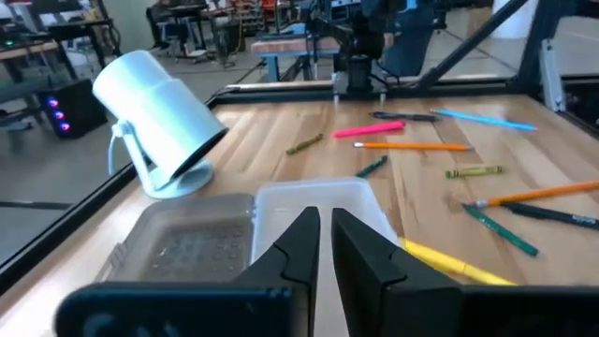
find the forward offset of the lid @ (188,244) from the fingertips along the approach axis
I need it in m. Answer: About 0.197 m
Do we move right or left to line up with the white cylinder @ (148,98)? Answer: Left
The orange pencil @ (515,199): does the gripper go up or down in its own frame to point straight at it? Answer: Down
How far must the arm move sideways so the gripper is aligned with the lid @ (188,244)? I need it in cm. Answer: Left 13.9 cm
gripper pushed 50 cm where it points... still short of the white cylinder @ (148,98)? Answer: No
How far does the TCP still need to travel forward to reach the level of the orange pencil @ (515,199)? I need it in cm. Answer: About 23.0 cm
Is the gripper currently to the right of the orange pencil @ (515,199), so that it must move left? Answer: No
